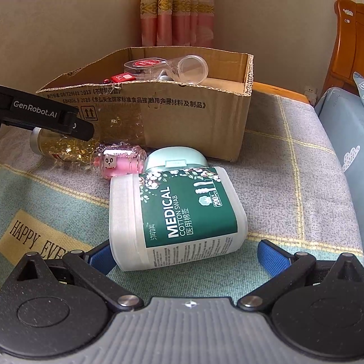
Question: Now determine: the point at (344,73) or the point at (49,163), which is farther from the camera?
Answer: The point at (344,73).

Question: How far is the bed cover at (296,157) away from the point at (49,163) (cm)?
Answer: Approximately 30.2 centimetres.

Question: Work out how far the bed cover at (296,157) is from the camera's viewpoint. [cm]
Answer: Approximately 22.5 centimetres.

Question: What's the distance to the point at (146,199) from the camera position (cm)?
Answer: Approximately 12.8 centimetres.

Question: Which of the point at (16,179) and the point at (45,211) is the camera farther from?
Answer: The point at (16,179).

Question: Tell me which of the point at (206,115) and the point at (281,286) sits nearer to the lens.
Answer: The point at (281,286).

